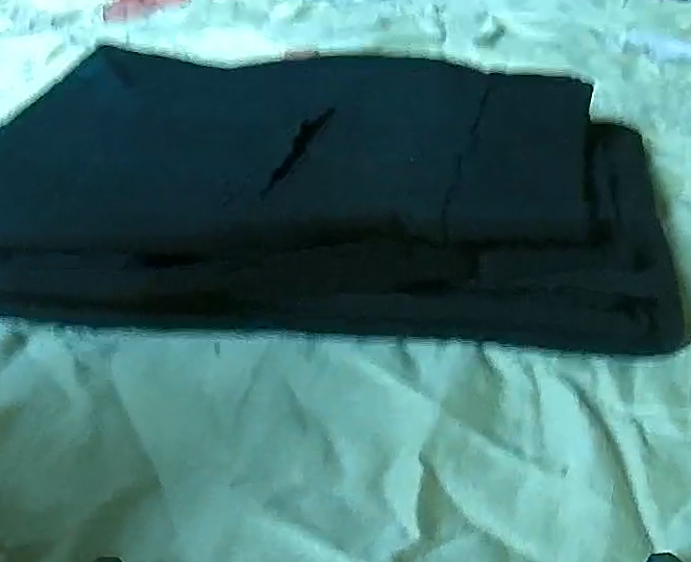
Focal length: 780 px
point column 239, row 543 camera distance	15.4 centimeters
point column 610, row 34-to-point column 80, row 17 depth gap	11.4 centimeters
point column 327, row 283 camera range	21.7 centimeters
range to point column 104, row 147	28.7 centimeters
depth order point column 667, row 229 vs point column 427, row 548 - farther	point column 667, row 229
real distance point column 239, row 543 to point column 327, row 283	8.5 centimeters
